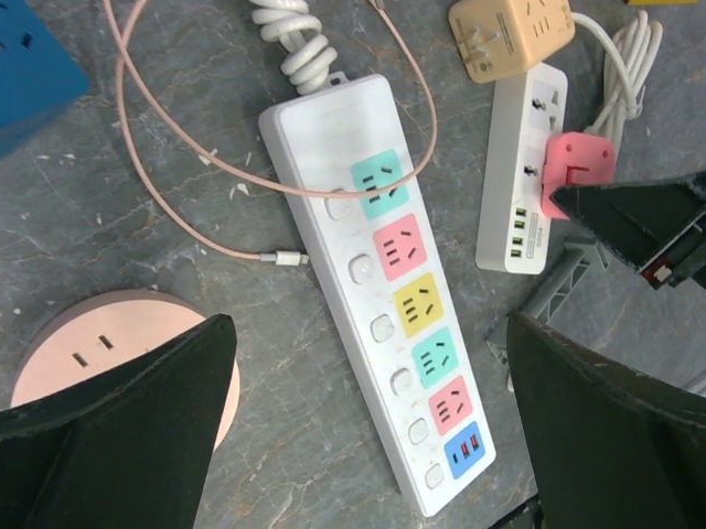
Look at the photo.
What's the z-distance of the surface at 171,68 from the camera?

0.251 m

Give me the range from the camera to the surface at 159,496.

0.098 m

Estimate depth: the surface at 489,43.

0.314 m

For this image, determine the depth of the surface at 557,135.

0.362 m

